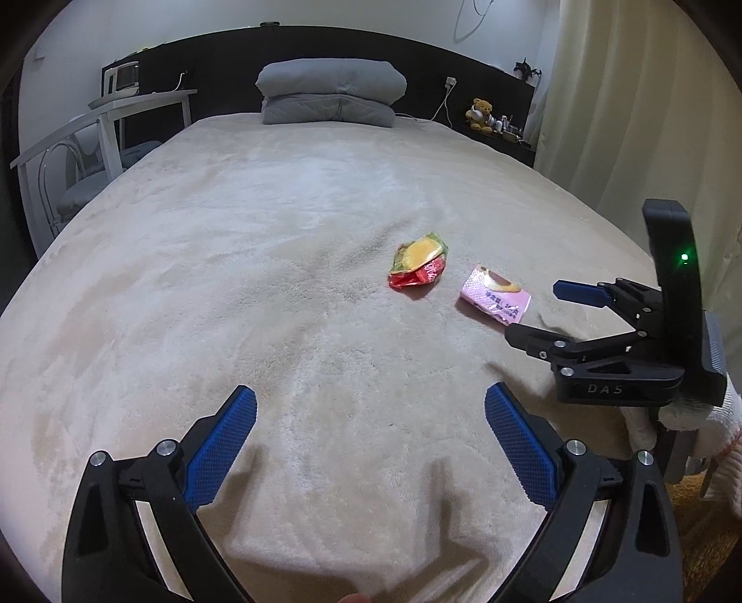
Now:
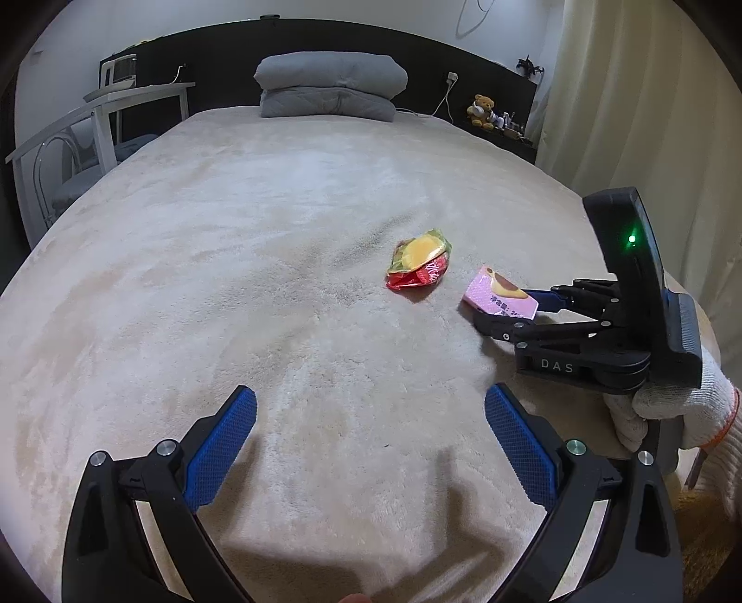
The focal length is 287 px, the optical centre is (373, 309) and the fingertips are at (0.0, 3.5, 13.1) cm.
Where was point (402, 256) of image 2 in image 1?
[403, 258]
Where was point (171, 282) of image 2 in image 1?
[188, 282]
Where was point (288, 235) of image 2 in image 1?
[297, 240]
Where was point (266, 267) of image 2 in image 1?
[279, 268]
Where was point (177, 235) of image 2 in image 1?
[191, 239]
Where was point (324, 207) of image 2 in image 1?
[330, 213]
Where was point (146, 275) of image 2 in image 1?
[163, 277]
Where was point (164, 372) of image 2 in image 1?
[187, 362]
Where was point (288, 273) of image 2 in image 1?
[299, 274]
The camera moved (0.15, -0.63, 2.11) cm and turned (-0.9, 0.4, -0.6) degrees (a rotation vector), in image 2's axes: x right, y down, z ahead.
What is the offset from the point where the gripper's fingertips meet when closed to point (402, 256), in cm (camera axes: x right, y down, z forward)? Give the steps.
Match in image 1: (403, 258)
Lens distortion: small
With the camera's turn undone = (403, 258) rotated by (0.9, -0.4, 0.6) degrees = (402, 254)
Parallax in y = 254 - 256 = -2 px, too small to triangulate
Depth by eye ≈ 24.2 cm
Right of the camera = (x - centre x) * depth / focal length = (402 - 373) * 24.2 / 287 = 2.4 cm
Down from the camera = (y - centre y) * depth / focal length = (256 - 309) * 24.2 / 287 = -4.5 cm
Offset = (right, down, depth) - fingertips = (2.4, -4.5, 24.2) - (0.0, 3.5, 13.1) = (2.4, -8.0, 11.1) cm
If I closed now, would that point be between the fingertips? no
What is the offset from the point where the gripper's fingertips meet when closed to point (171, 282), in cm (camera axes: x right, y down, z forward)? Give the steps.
Match in image 1: (188, 282)
Lens distortion: too large to triangulate
Depth by eye ≈ 19.0 cm
Right of the camera ≈ -16.4 cm
Down from the camera ≈ -2.2 cm
Offset = (right, down, depth) - fingertips = (-16.4, -2.2, 19.0) - (0.0, 3.5, 13.1) = (-16.4, -5.7, 5.9) cm
If I closed now, would that point be between the fingertips? no
